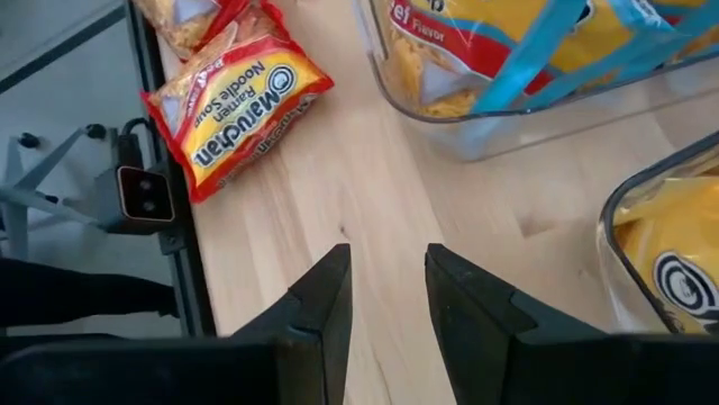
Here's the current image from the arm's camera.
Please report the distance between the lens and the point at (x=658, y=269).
13.1 cm
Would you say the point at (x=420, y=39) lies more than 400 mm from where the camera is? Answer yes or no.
no
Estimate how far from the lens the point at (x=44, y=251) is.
153.9 cm
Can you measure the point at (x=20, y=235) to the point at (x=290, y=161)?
173.8 cm
